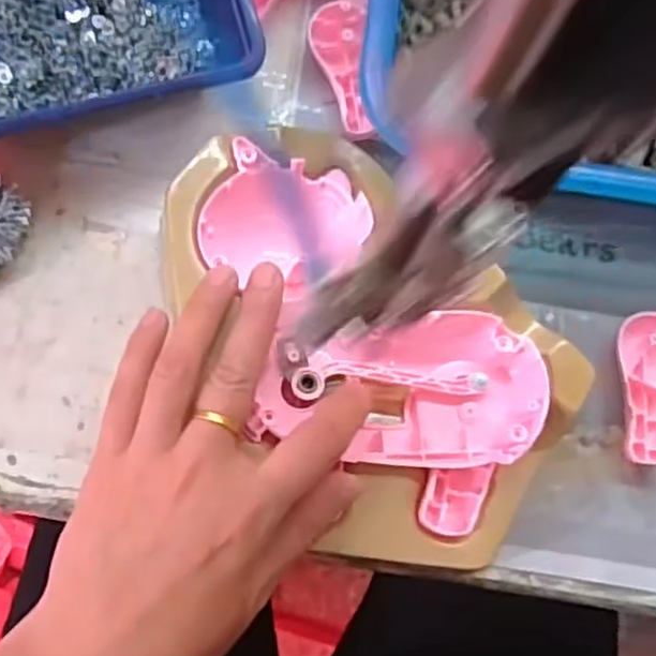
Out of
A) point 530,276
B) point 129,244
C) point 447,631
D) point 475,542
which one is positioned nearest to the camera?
point 475,542

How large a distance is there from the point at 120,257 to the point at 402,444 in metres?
0.154

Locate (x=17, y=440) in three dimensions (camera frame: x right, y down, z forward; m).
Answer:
(-0.140, 0.050, 0.330)

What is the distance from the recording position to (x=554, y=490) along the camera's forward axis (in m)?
0.362

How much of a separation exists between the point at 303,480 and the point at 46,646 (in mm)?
103

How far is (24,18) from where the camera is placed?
35.1 cm

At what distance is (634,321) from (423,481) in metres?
0.129

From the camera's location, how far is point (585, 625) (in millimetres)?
489

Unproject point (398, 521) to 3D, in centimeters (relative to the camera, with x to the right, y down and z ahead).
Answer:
(2.7, 7.8, 32.0)

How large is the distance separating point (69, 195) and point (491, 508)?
236 mm

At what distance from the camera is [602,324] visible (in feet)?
1.237

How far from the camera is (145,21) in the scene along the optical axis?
36.1 centimetres

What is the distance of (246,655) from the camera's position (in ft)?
1.624

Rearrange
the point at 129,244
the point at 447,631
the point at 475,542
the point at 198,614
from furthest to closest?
the point at 447,631 → the point at 129,244 → the point at 475,542 → the point at 198,614

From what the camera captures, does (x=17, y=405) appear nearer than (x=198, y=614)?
No

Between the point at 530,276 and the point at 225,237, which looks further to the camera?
the point at 530,276

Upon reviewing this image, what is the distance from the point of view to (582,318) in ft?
1.250

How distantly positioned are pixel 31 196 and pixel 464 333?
209mm

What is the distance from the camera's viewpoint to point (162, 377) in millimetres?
272

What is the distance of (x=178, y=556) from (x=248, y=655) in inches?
10.88

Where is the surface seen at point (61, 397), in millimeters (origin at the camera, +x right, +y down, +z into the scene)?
(-122, 31, 337)

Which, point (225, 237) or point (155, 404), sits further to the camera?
point (225, 237)

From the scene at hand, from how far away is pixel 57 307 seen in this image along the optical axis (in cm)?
34.3
